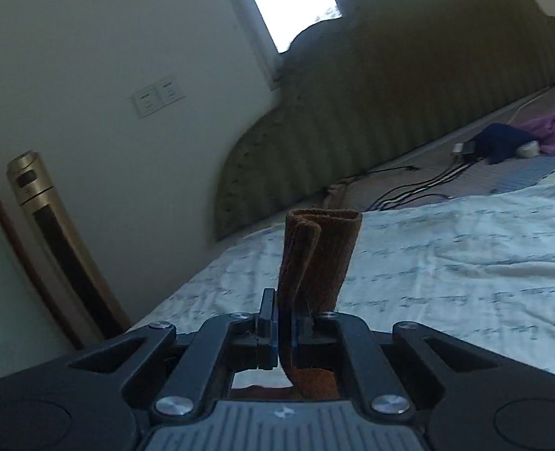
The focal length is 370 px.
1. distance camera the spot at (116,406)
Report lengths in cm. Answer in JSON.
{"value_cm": 5.6}
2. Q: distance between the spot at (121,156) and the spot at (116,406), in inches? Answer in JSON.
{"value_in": 50.5}
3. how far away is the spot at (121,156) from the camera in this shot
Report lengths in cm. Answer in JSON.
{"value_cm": 119.5}
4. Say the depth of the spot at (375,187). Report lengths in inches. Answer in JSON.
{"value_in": 44.7}
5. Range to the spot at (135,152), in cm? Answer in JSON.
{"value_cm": 120.2}
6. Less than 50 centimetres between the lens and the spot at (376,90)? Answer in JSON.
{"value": false}
